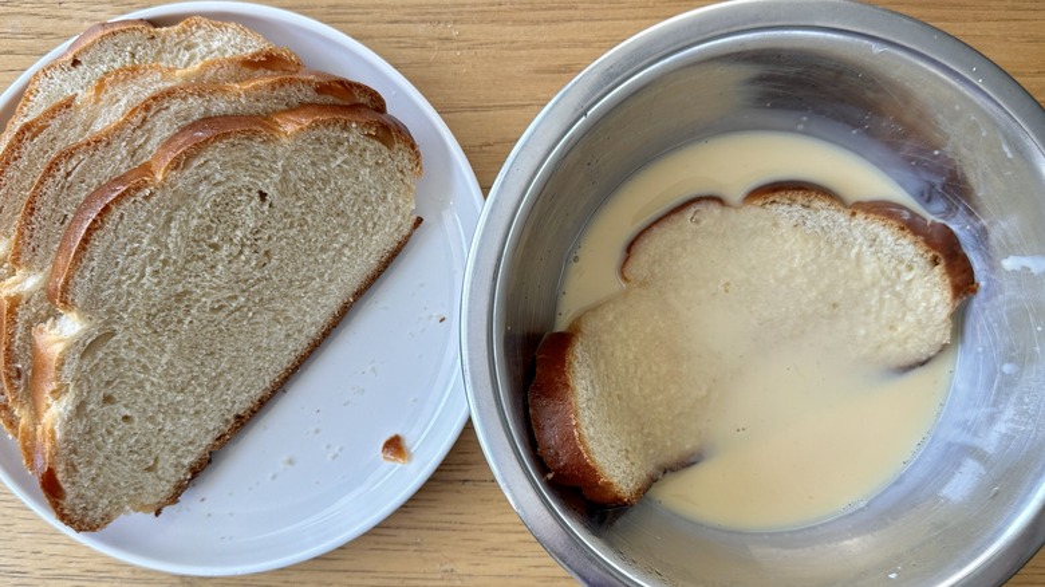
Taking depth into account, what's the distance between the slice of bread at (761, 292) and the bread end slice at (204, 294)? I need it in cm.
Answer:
17.5 cm
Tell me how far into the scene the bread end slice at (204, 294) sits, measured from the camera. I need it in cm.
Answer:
38.7 cm
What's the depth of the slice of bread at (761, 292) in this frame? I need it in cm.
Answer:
37.7 cm
